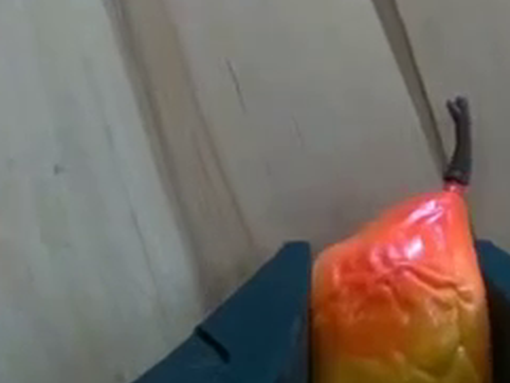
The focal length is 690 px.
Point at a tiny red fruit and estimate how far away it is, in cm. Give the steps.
Position in the image: (401, 314)
Opposite edges: (315, 271), (480, 263)
Apparent size = √((480 - 315)² + (271 - 263)²) = 165 px
Real size ≈ 2.2 cm
Distance = focal length · real size / apparent size = 690 · 2.2 / 165 = 9.2 cm
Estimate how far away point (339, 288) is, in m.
0.087
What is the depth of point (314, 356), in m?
0.087
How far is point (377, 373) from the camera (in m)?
0.083
